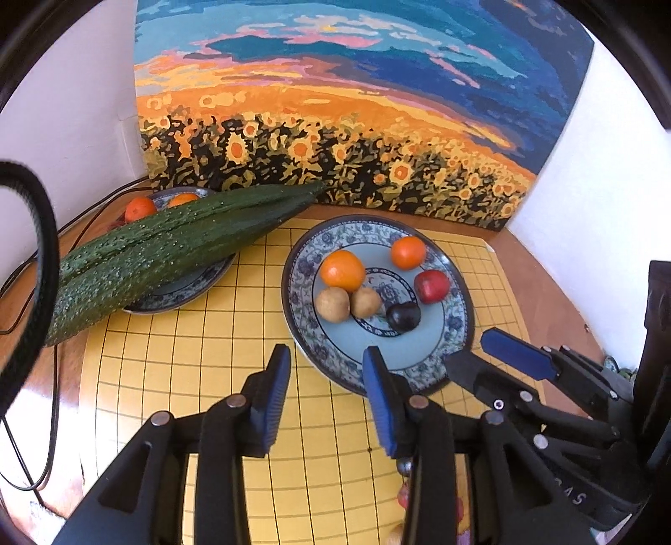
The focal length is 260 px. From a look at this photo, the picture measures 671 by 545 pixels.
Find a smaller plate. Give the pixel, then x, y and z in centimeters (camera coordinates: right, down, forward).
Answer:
(185, 289), at (-11.2, 0.3, 18.6)

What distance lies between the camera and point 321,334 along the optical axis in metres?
0.188

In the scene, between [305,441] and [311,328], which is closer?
[305,441]

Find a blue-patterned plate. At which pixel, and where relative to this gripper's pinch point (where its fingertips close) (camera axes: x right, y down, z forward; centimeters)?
(302, 302), offset (-1.6, -2.2, 6.6)

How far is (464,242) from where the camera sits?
0.294 metres

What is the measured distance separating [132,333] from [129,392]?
0.158ft

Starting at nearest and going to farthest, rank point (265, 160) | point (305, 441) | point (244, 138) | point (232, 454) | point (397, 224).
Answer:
point (232, 454), point (305, 441), point (244, 138), point (265, 160), point (397, 224)

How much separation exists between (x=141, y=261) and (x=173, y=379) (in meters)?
0.087

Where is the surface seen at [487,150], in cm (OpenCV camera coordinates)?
(19.3, -15.9, 22.5)

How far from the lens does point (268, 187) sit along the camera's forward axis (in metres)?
0.210

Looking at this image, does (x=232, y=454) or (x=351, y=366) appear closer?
(x=232, y=454)

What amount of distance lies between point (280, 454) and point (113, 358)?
0.492 ft

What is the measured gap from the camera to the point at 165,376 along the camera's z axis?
0.506ft

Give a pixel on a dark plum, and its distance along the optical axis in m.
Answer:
[404,317], 0.190 m

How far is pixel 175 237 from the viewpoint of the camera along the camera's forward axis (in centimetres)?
15.6

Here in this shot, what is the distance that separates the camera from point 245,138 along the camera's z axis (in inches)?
8.05

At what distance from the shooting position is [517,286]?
0.282 metres

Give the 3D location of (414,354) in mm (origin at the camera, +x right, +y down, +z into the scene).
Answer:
(74, 56, 195)

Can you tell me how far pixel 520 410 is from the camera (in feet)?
0.245

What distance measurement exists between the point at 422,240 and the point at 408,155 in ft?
0.306
